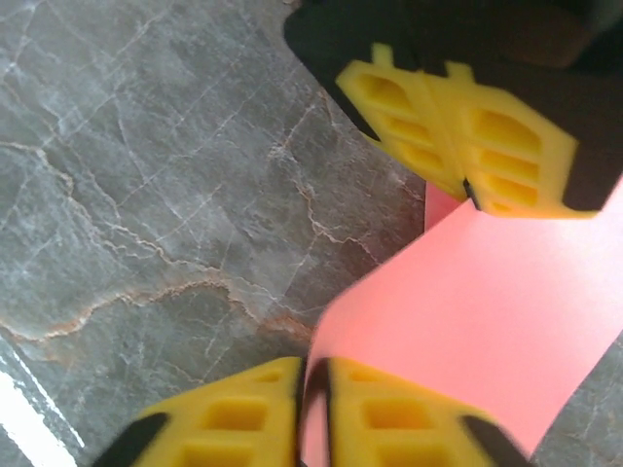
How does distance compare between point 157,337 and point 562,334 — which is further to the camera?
point 562,334

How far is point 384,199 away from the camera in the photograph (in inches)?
4.83

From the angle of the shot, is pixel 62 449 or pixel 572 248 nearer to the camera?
pixel 62 449

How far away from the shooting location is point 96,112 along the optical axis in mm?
100

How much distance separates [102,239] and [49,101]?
3.8cm

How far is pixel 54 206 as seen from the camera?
95 mm

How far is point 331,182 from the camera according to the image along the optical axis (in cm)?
11.8

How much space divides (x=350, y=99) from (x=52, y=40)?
0.084 meters

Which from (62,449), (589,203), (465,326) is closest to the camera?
(589,203)

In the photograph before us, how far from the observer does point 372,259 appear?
119 mm

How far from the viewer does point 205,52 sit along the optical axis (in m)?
0.111

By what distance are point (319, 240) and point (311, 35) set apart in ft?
0.210

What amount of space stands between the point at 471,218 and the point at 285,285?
0.186 feet

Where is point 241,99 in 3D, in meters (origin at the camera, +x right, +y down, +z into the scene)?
(-0.022, -0.039, 0.113)

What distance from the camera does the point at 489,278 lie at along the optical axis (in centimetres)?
11.4

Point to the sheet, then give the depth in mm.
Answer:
(487, 311), 115 mm

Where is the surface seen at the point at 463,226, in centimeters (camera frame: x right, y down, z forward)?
(4.2, -0.1, 10.9)

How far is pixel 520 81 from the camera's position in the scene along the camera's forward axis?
4.1cm
